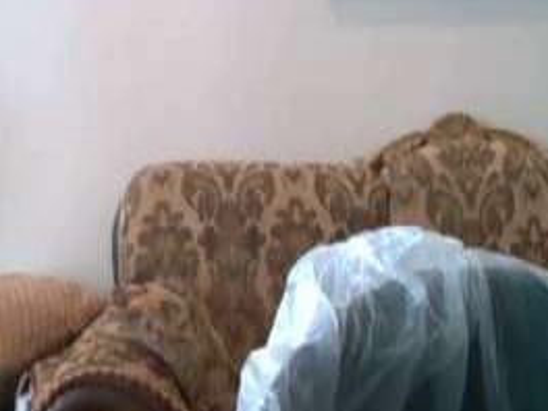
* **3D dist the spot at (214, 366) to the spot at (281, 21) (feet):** 3.5
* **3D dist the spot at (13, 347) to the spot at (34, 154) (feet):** 2.2
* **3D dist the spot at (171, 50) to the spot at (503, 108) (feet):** 3.6
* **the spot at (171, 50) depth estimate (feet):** 7.2
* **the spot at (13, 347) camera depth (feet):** 5.2
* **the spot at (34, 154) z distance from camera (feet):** 7.0
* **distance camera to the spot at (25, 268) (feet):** 7.0
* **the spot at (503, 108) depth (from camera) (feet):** 7.7
